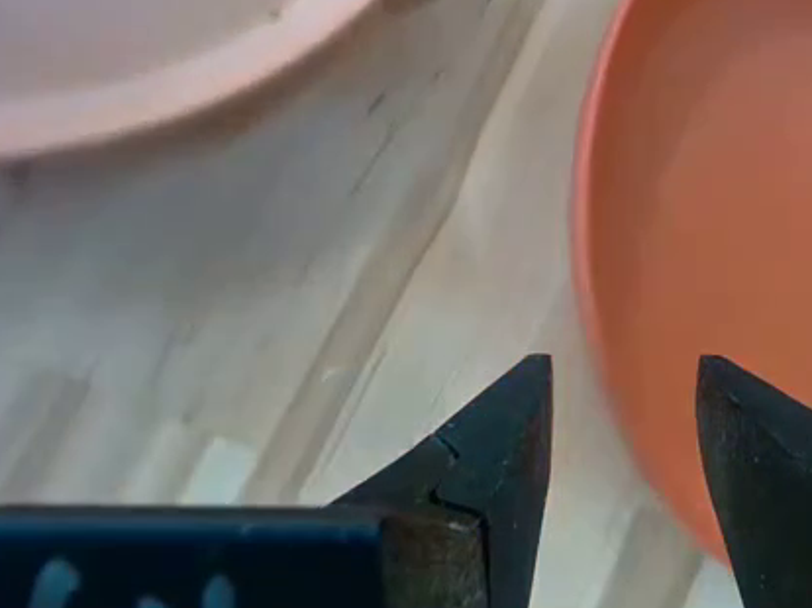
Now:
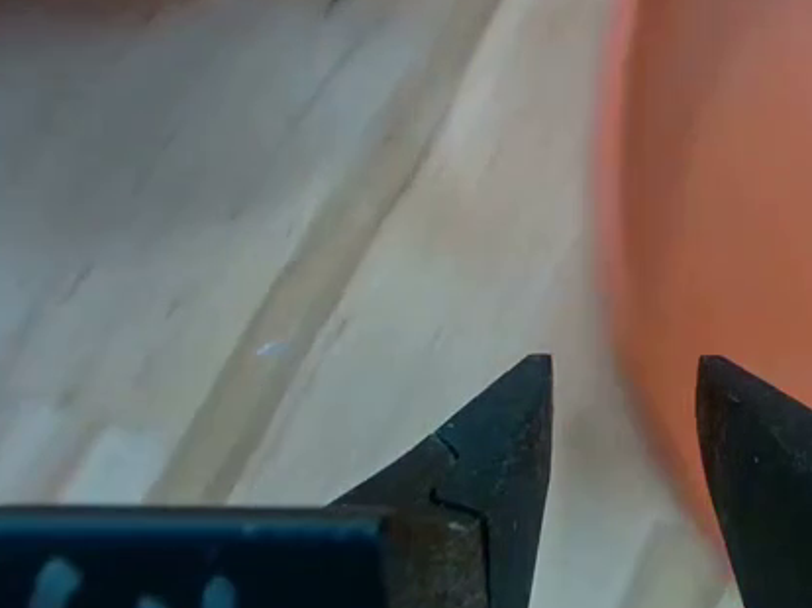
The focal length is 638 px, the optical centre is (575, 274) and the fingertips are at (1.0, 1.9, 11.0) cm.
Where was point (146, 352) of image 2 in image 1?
[241, 379]
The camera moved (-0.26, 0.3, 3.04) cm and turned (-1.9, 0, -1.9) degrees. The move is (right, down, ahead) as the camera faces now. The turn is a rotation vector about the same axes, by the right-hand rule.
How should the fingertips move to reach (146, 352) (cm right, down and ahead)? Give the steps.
In image 1: (241, 379)
Lens distortion: small
Corrected for the turn = (241, 379) rotated by (1.9, 0, 1.9) degrees = (240, 346)
Shift in x = 240 − 146 = 94 px
Pixels from centre = 240 − 575 = -335 px
Depth = (focal length × move right − pixels from centre × move ahead) / shift = (638 × (-0.26) − (-335) × 3.04) / 94 = (-165.88 − (-1018.4)) / 94 = 852.52 / 94 = 9.1 cm
Right of the camera = (x − centre x) × depth / focal length = (146 − 575) × 9.1 / 638 = -6.1 cm
Down from the camera = (y − centre y) × depth / focal length = (352 − 274) × 9.1 / 638 = 1.1 cm
Offset = (right, down, depth) − fingertips = (-6.1, 1.1, 9.1) − (1.0, 1.9, 11.0) = (-7.1, -0.8, -1.9) cm
Would the fingertips close on that exact spot? no
